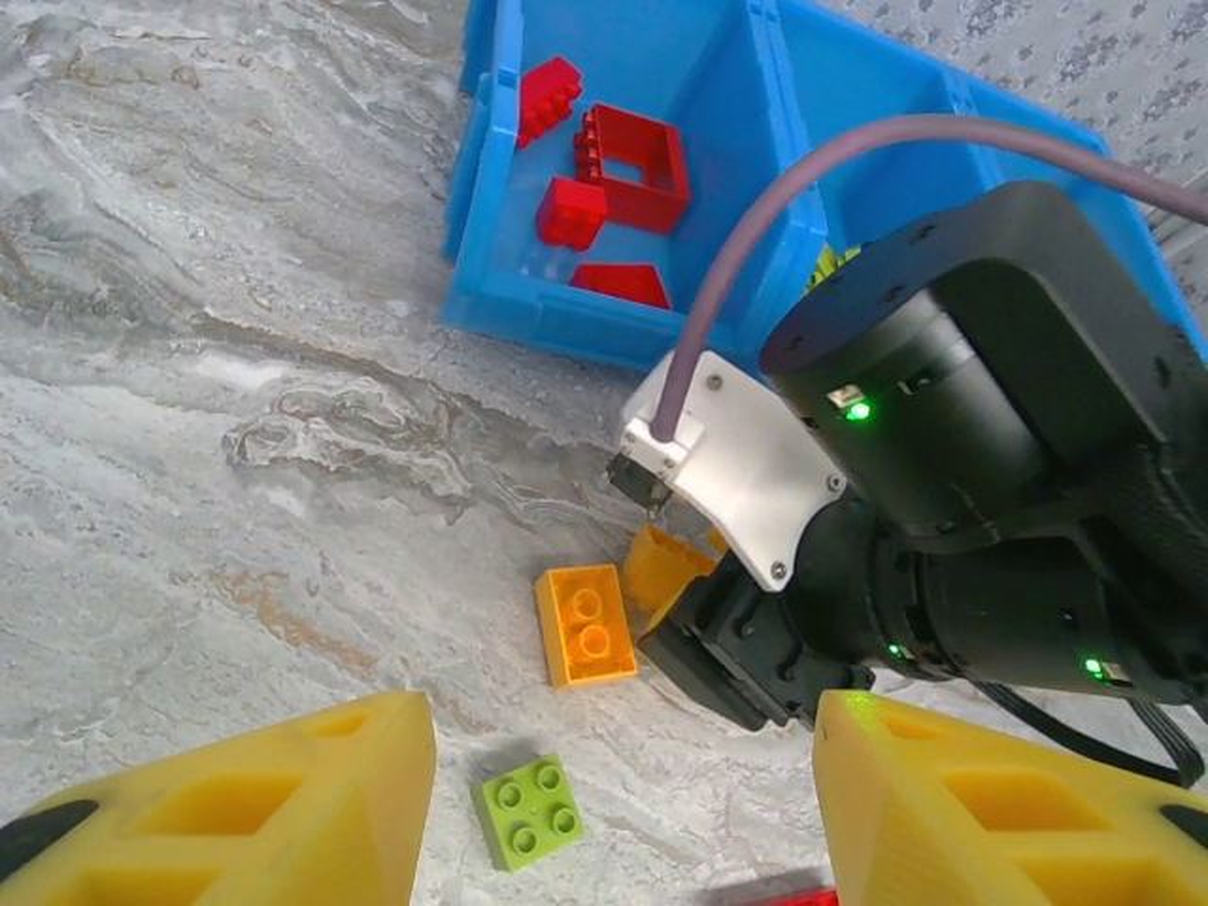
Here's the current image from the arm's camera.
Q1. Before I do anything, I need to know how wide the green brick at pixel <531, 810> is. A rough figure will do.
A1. 35 millimetres

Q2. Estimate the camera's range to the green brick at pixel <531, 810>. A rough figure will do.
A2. 272 millimetres

